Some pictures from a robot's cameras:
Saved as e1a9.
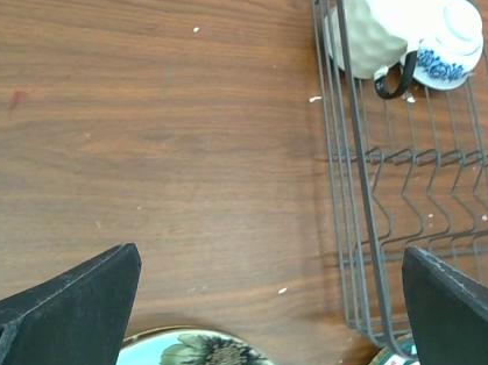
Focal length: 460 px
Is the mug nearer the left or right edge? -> right
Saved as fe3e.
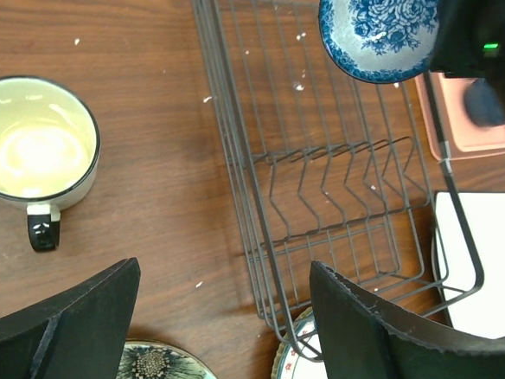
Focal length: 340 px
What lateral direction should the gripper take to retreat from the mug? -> right
